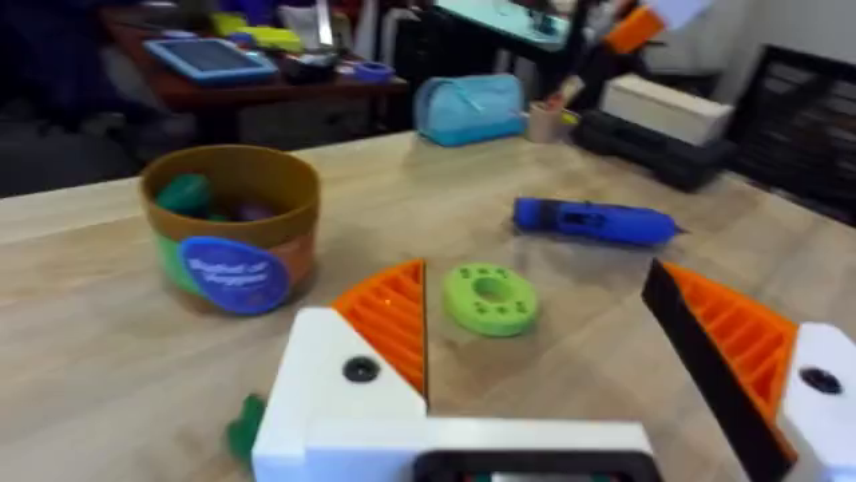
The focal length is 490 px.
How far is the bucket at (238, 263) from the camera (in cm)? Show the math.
Actual size ≈ 11.9 cm
Opposite edges: (153, 229), (314, 229)
Apparent size = 314 − 153 = 161 px
Distance = focal length × actual size ÷ apparent size = 490 × 11.9 ÷ 161 = 36.2 cm
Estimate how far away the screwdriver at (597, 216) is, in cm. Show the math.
Actual size ≈ 4.2 cm
Opposite edges: (596, 239), (599, 204)
Apparent size = √((599 − 596)² + (239 − 204)²) = 35 px
Distance = focal length × actual size ÷ apparent size = 490 × 4.2 ÷ 35 = 58.8 cm
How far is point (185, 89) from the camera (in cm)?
109.3
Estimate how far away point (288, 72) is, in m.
1.248
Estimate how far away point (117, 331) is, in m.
0.371
